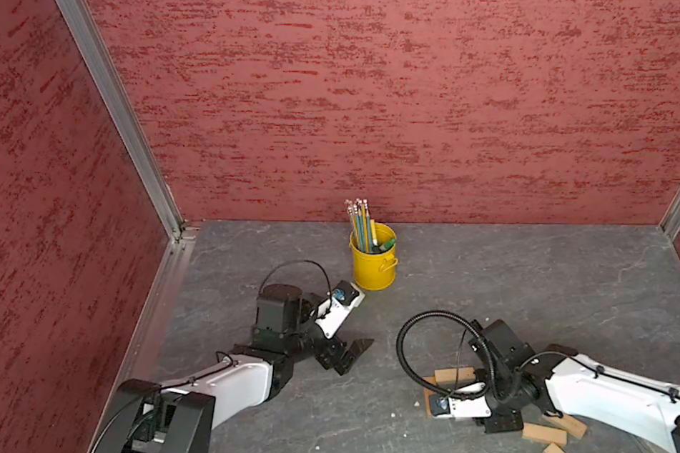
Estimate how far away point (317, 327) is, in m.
0.838
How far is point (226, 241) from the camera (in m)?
1.208
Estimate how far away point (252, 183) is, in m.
1.177
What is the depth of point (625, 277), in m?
1.150
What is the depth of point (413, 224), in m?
1.251
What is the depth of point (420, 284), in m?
1.134
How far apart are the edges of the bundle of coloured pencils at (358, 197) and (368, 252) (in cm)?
11.2
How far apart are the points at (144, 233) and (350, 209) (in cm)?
48.2
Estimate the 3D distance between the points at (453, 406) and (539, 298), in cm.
41.1
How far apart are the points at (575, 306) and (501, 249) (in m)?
0.210
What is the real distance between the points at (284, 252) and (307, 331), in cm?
41.3
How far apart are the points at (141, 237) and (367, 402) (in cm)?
62.3
